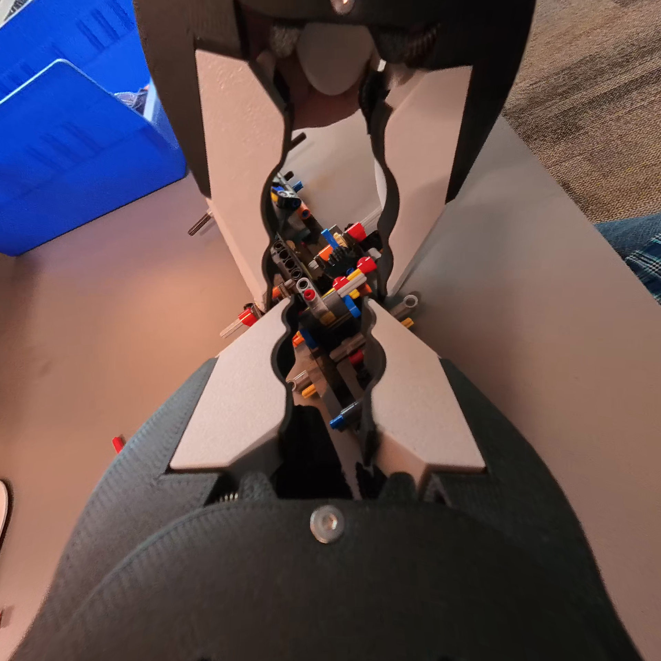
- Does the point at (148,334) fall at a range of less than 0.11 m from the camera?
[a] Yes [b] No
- [b] No
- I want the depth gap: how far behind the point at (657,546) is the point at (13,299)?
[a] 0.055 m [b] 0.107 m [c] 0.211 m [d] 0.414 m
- [c] 0.211 m
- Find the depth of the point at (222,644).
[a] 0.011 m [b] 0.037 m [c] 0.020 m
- [b] 0.037 m
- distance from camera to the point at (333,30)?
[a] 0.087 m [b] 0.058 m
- [a] 0.087 m
